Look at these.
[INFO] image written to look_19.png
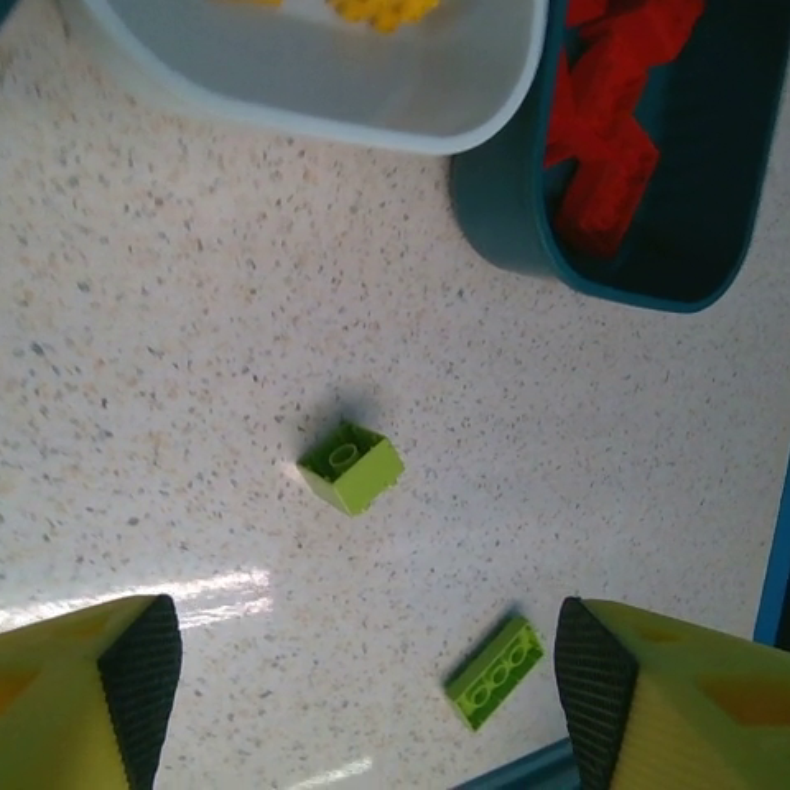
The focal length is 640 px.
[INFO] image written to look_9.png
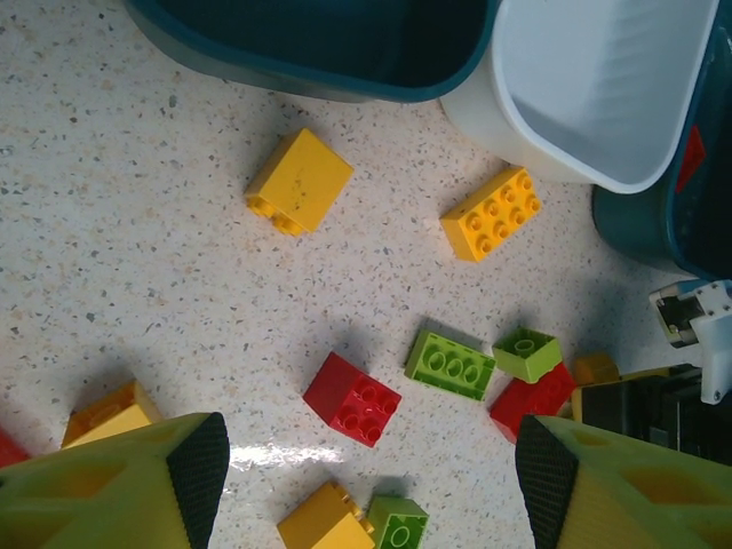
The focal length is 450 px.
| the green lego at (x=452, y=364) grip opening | 0.031 m |
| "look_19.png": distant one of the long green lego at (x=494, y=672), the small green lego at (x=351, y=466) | the long green lego |
